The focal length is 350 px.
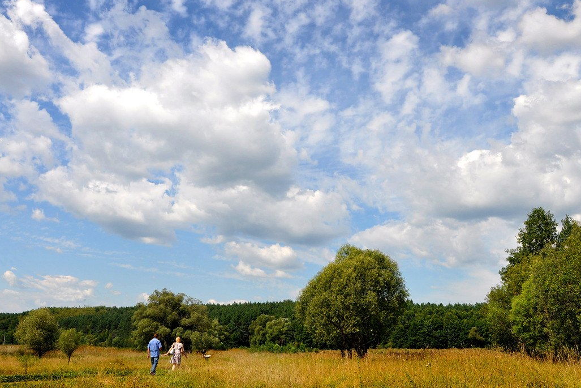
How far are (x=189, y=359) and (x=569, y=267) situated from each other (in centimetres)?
2466

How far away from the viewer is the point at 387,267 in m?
35.3

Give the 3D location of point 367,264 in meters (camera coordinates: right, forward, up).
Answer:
(6.97, 31.64, -6.45)

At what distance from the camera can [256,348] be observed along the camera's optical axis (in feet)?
169

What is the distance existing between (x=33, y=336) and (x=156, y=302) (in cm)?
1469

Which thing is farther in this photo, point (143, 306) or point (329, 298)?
point (143, 306)

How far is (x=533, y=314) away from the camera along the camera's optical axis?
29.4 metres

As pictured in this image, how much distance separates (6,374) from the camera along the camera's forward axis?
19.3 m

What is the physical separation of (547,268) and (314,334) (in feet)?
71.9

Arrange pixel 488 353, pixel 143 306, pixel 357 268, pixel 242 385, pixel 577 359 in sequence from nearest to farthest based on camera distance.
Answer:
pixel 242 385 < pixel 577 359 < pixel 488 353 < pixel 357 268 < pixel 143 306

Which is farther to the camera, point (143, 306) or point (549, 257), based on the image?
point (143, 306)

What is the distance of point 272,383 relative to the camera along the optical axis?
10.1 metres

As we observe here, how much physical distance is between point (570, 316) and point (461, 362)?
34.5ft

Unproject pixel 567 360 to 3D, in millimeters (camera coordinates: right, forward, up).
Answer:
(12201, 15298, -7379)

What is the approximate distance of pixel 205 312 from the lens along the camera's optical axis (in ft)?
161

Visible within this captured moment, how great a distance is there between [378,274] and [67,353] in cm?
2902

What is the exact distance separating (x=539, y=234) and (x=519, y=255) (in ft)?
11.4

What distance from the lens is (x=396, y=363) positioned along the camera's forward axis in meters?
14.4

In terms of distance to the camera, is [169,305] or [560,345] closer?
[560,345]

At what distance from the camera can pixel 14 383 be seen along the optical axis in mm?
13577

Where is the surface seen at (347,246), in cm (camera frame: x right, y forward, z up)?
(675, 4168, -633)

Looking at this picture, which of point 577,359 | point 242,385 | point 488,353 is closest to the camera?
point 242,385

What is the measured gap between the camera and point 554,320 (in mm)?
20512
